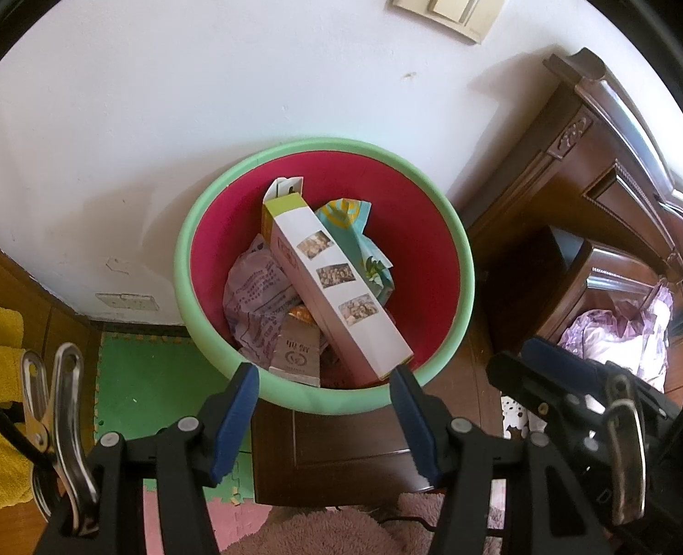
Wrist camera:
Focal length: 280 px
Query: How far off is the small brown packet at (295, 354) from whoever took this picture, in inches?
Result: 8.3
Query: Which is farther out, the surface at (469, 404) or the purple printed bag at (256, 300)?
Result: surface at (469, 404)
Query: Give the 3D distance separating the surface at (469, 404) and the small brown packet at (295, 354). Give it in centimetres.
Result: 36.9
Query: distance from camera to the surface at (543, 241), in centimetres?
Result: 37.7
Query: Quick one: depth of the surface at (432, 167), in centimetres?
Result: 30.6
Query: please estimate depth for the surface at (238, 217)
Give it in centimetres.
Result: 26.2
